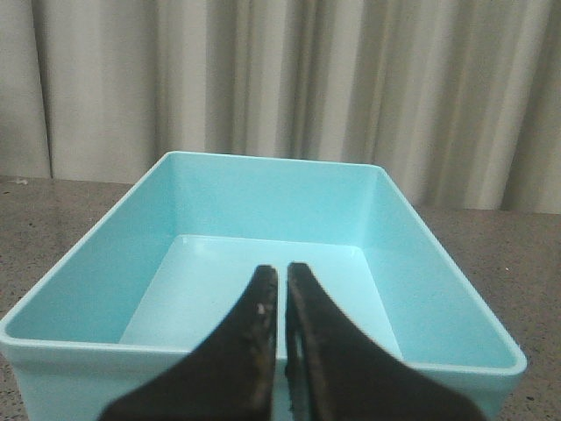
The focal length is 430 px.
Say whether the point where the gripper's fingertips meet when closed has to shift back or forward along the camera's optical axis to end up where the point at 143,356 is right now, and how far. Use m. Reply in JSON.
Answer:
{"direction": "forward", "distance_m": 0.074}

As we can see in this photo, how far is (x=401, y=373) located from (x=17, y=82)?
66.9 cm

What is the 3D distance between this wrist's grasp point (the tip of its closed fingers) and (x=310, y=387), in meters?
0.057

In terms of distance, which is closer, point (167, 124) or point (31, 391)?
point (31, 391)

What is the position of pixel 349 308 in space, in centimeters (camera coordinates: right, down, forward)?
(6.2, 10.5, 39.6)

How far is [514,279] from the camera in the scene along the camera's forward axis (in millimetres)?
488

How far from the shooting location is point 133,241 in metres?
0.359

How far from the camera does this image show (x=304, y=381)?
2.71 inches

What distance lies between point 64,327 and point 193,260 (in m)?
0.210

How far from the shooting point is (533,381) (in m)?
0.338

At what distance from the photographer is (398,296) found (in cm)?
36.4

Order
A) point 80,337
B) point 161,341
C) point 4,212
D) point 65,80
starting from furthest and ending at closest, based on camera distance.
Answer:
point 65,80 → point 4,212 → point 161,341 → point 80,337

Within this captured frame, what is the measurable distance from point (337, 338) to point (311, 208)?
0.422m

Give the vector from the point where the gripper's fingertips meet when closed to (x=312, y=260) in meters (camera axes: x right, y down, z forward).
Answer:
(0.035, 0.041, 0.358)

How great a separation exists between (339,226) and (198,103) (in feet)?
0.875

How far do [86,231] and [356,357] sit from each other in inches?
19.51

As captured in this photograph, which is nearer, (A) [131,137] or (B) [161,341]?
(B) [161,341]

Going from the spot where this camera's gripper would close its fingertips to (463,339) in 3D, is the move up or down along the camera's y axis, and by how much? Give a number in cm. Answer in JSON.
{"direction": "down", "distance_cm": 5.1}

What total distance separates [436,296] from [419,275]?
36 millimetres

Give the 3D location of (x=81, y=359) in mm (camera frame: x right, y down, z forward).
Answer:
(-87, 73, 191)

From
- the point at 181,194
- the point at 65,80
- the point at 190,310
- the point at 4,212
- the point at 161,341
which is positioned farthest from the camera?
the point at 65,80

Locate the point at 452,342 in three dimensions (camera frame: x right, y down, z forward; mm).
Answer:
(102, 89, 260)

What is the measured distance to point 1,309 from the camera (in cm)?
36.2

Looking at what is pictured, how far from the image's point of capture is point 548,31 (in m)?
0.604

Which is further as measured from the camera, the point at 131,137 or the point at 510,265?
the point at 131,137

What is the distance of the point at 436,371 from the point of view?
0.630ft

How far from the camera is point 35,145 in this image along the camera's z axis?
62.5cm
